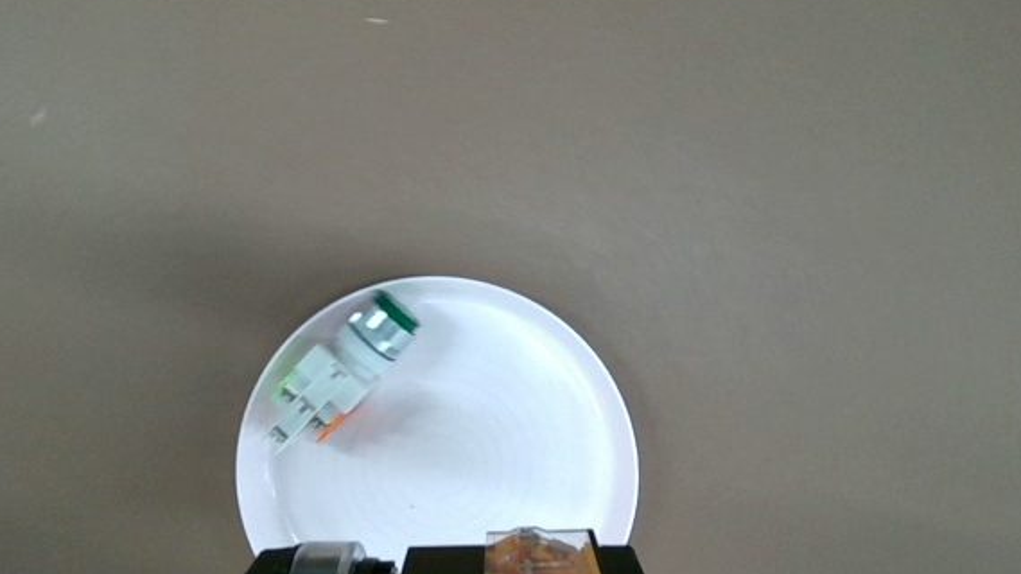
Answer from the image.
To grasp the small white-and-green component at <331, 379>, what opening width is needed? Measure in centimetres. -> Maybe 3.0 cm.
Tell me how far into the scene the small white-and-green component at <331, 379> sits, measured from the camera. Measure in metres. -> It's about 0.301 m away.
